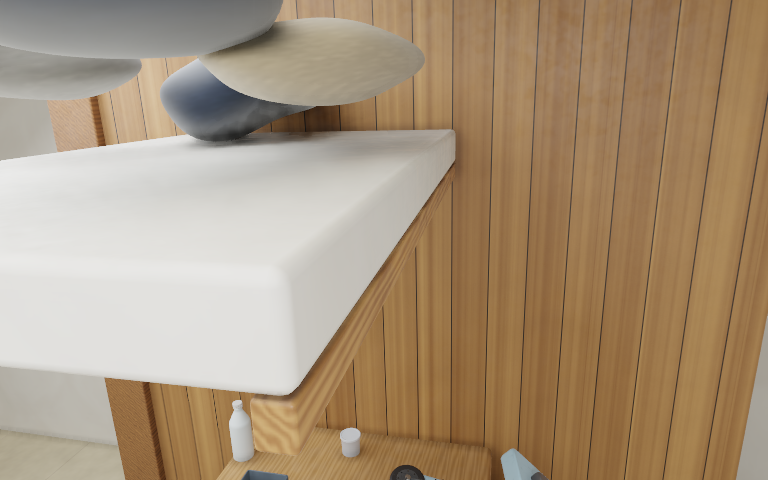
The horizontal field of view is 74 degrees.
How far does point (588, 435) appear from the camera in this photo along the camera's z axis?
6.212 ft

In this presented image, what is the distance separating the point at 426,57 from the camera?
5.416 feet

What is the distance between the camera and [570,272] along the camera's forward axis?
174.1cm

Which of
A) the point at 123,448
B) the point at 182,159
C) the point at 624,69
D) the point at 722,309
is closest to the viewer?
the point at 182,159

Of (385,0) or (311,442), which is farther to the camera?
(311,442)

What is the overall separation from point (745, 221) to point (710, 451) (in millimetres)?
842

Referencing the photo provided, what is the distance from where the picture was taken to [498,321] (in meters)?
1.847

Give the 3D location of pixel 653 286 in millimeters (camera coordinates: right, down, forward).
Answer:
(897, 155, 1693)

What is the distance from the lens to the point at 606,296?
1736 millimetres

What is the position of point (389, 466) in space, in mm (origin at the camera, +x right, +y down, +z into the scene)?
(21, 854, 1918)

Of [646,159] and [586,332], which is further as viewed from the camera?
[586,332]

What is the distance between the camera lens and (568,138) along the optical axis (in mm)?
1624

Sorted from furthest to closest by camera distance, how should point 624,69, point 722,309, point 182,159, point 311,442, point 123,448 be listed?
point 123,448 > point 311,442 > point 722,309 > point 624,69 > point 182,159

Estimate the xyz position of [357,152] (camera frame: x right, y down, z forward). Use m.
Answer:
(-0.058, -0.190, 1.105)

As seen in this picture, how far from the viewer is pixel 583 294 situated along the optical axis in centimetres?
175.2

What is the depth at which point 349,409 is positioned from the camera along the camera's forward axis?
2.097 metres

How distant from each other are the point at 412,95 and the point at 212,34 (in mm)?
1077

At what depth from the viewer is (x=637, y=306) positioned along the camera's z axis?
1723 mm

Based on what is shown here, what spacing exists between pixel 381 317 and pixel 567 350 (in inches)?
27.00

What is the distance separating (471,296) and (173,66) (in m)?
1.369

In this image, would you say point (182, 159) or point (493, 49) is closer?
point (182, 159)

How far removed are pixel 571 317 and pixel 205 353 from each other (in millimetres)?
1608

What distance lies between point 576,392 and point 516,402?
0.721ft
